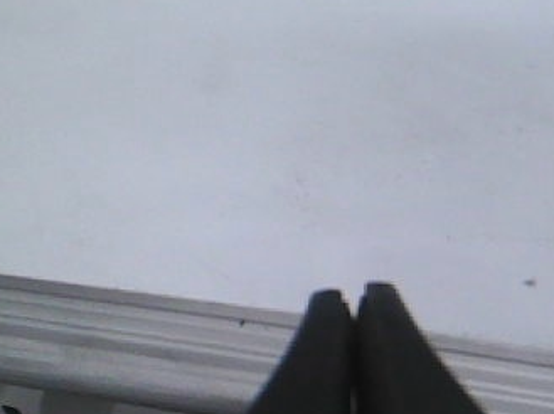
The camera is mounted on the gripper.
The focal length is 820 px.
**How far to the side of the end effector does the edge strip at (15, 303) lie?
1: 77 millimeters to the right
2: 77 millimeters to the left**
2

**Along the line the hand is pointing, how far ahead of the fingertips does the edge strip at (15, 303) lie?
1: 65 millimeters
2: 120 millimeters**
1

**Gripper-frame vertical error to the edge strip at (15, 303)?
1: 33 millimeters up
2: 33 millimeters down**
2

